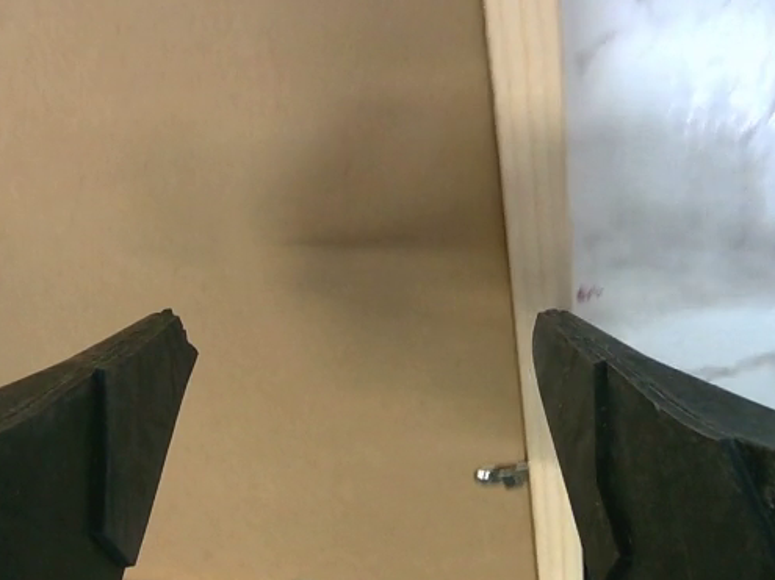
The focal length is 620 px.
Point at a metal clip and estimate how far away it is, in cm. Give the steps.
Location: (511, 477)
Opposite edges: (478, 481), (528, 473)
Apparent size = √((528 − 478)² + (481 − 473)²) = 51 px
Physical size ≈ 1.7 cm
Depth = focal length × physical size / apparent size = 620 × 1.7 / 51 = 20.7 cm
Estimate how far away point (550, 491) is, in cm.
19.6
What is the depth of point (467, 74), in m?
0.150
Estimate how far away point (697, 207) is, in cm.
15.6
